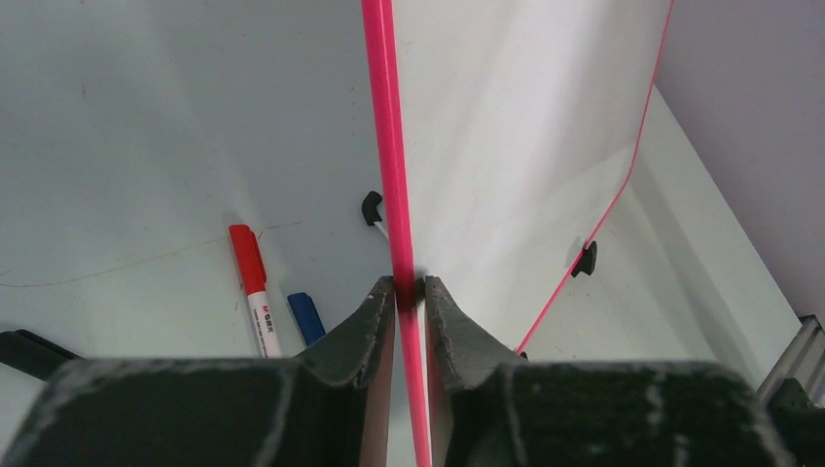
Query: Which way should the gripper drift, right or left, to bump into the red-capped marker @ x=251, y=276?
Result: Left.
Query: On a centred gripper, which side is a bumper pad against the red-capped marker @ x=251, y=276 least needed, right or left?
Result: Right.
